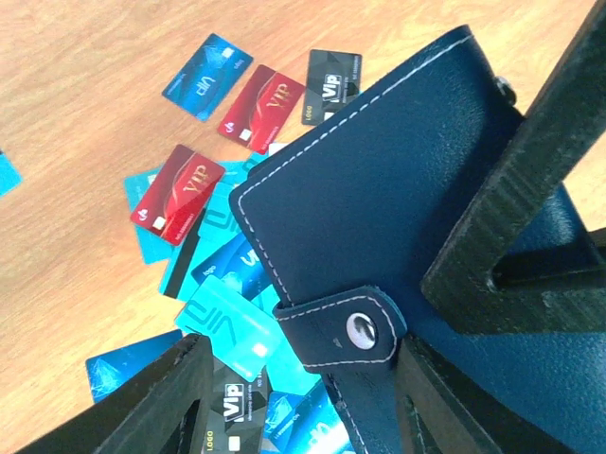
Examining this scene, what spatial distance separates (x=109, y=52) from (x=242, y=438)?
0.388 metres

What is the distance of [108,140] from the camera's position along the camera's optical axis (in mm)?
355

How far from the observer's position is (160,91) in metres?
0.366

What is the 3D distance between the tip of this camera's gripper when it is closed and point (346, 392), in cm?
2.2

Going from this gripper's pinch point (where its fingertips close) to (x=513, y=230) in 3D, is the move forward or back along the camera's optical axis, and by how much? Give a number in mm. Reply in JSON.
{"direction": "back", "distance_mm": 29}

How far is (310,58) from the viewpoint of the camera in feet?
1.235

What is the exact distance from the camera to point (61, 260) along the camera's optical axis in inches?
13.05

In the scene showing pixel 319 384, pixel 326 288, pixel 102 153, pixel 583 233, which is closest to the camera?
pixel 583 233

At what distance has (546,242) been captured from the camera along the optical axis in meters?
0.074

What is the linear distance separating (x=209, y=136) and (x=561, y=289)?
0.335m

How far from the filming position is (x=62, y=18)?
37.8 cm

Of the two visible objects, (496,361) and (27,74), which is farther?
(27,74)

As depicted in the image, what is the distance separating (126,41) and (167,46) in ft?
0.139

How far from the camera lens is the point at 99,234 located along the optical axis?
0.337 meters

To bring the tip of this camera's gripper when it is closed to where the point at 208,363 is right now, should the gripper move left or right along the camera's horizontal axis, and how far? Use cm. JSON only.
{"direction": "left", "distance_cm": 2.5}

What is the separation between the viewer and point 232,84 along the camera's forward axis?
36.9 centimetres

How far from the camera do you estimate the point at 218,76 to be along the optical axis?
37.0 cm

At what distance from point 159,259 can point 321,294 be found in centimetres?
26.7

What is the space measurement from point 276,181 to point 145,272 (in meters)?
0.271

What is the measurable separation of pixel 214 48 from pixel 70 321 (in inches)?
11.52

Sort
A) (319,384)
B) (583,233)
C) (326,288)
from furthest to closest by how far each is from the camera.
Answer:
(319,384), (326,288), (583,233)

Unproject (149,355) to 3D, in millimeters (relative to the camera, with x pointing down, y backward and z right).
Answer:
(113, -319, -130)

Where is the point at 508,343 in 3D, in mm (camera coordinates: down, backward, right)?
(26, -80, 45)

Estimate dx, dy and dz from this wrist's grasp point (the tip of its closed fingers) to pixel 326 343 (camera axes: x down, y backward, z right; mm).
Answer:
(0, -9, 7)

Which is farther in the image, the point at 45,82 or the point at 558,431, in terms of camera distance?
the point at 45,82

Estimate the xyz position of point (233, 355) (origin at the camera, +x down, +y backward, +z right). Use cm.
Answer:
(11.3, -31.8, -5.7)

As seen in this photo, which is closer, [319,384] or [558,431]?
[558,431]
